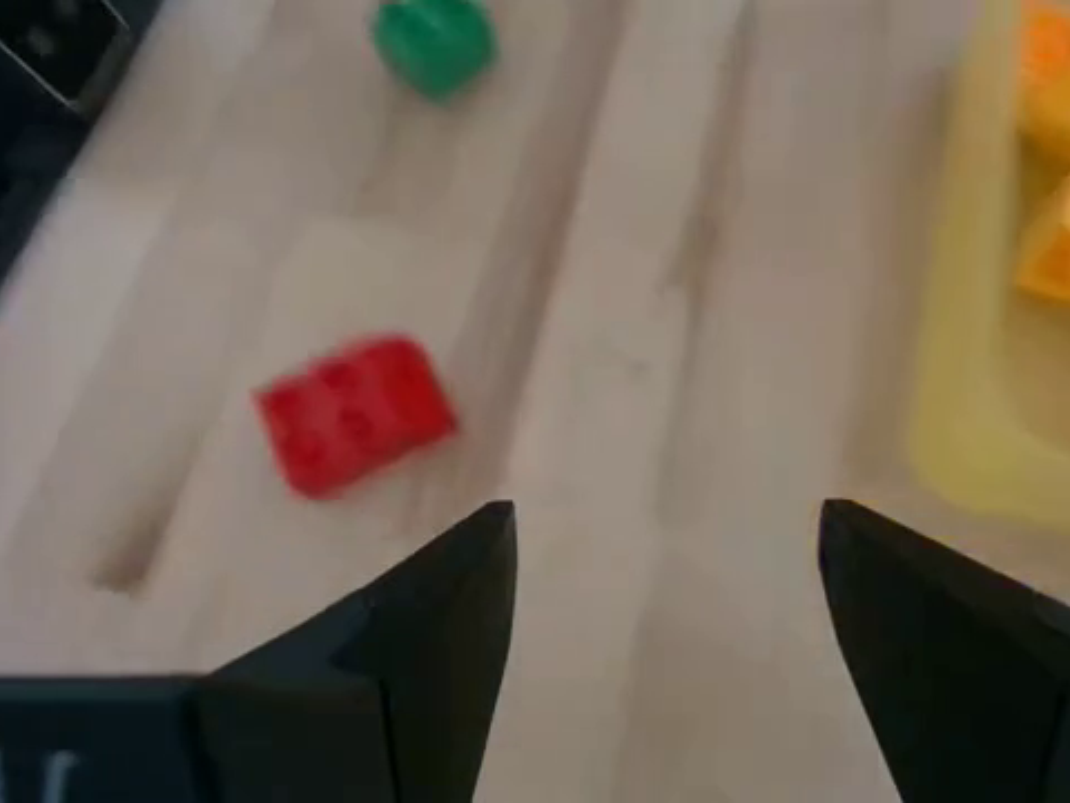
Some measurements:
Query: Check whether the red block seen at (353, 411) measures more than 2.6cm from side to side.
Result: Yes.
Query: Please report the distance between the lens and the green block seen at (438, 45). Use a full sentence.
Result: Along the camera's viewing axis, the green block seen at (438, 45) is 23.9cm out.
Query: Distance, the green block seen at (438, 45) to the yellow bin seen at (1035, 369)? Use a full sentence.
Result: As the crow flies, the green block seen at (438, 45) to the yellow bin seen at (1035, 369) is 21.3cm.
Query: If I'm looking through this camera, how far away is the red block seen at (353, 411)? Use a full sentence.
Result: The image puts the red block seen at (353, 411) at a depth of 19.4cm.
